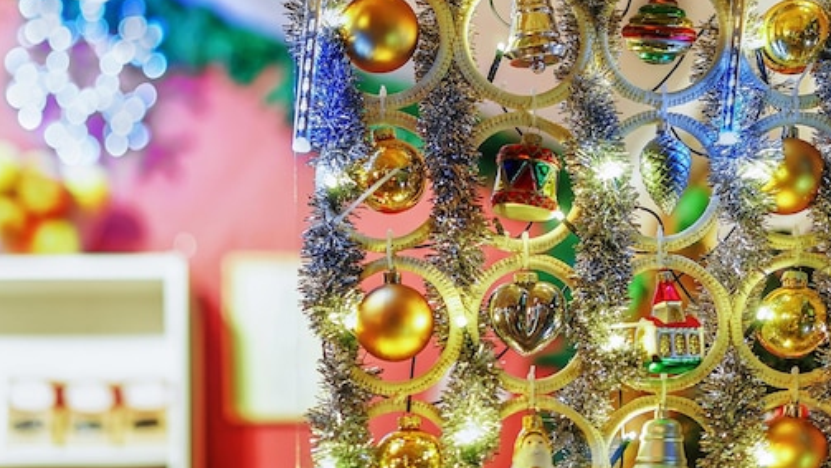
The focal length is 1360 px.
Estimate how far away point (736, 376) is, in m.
1.113
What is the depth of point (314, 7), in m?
1.052
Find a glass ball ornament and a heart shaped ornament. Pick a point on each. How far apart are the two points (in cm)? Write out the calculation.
Glass ball ornament: pixel (379, 30), depth ≈ 104.9 cm
Heart shaped ornament: pixel (526, 313), depth ≈ 106.1 cm
Offset in the image plane ≈ 24.7 cm
Depth offset = 106.1 - 104.9 = 1.2 cm
Straight-line distance = √(offset in the image plane² + depth offset²) = √(24.7² + 1.2²) = 24.7 cm
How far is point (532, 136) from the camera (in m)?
1.085
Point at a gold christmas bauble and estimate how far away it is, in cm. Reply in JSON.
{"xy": [394, 321], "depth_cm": 104.5}
